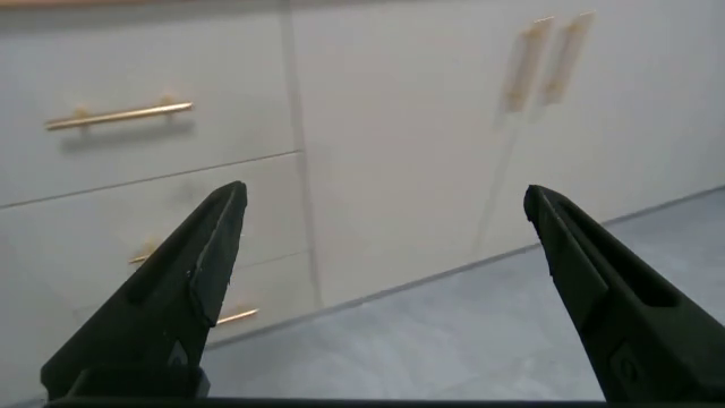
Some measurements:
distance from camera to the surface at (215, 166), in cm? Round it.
56
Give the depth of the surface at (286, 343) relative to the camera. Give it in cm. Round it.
92
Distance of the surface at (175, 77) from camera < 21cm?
no
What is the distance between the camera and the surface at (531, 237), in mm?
1113
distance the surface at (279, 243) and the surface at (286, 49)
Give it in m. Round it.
0.37
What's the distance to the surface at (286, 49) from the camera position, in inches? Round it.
19
